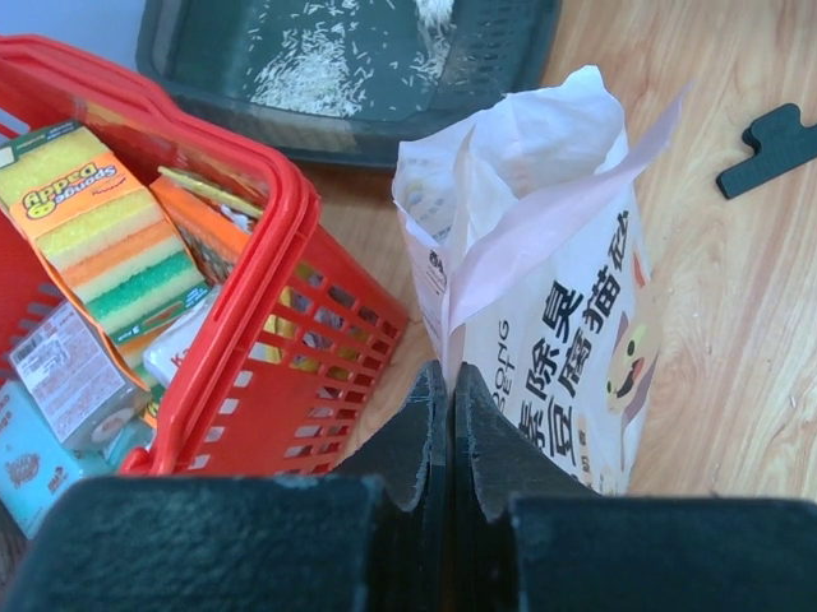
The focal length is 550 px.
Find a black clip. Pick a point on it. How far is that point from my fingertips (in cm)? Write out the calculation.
Where the fingertips would meet: pixel (451, 376), depth ≈ 14.9 cm
Black clip: pixel (787, 143), depth ≈ 39.4 cm
Ahead = object depth - fingertip depth = 39.4 - 14.9 = 24.5 cm
Right of the fingertips ≈ 23.9 cm
Down from the fingertips ≈ -13.9 cm
Distance = √(ahead² + right² + down²) = √(24.5² + 23.9² + (-13.9)²) = 36.9 cm
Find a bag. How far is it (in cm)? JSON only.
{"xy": [516, 203], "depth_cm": 20.1}
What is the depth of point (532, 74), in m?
0.402
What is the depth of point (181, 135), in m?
0.254
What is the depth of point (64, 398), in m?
0.411
